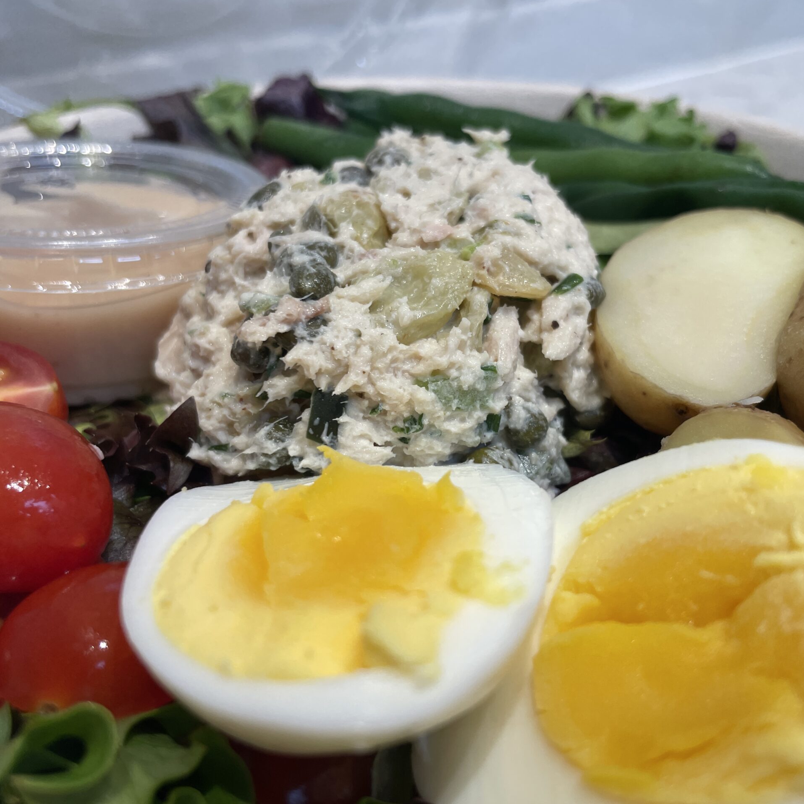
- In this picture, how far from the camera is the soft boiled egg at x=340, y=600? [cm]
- roughly 10.6 cm
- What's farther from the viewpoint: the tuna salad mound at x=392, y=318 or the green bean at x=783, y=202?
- the green bean
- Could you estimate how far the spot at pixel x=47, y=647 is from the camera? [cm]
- roughly 11.6 cm
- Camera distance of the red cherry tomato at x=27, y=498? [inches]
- roughly 5.0 in
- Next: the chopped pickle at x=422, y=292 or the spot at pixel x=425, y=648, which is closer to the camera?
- the spot at pixel x=425, y=648
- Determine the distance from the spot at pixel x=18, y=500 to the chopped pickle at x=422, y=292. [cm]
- roughly 5.9 cm
